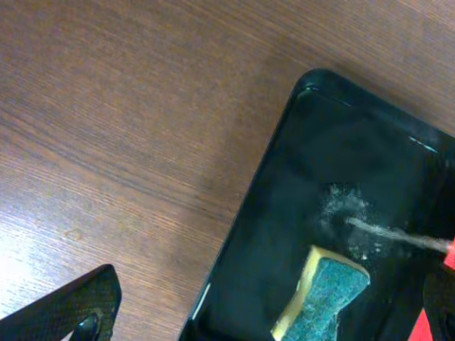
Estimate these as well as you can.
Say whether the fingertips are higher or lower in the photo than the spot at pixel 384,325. higher
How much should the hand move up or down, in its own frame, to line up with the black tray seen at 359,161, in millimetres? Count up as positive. -50
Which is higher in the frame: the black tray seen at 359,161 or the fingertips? the black tray seen at 359,161
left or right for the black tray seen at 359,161 right
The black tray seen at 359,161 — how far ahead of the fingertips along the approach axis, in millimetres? 200
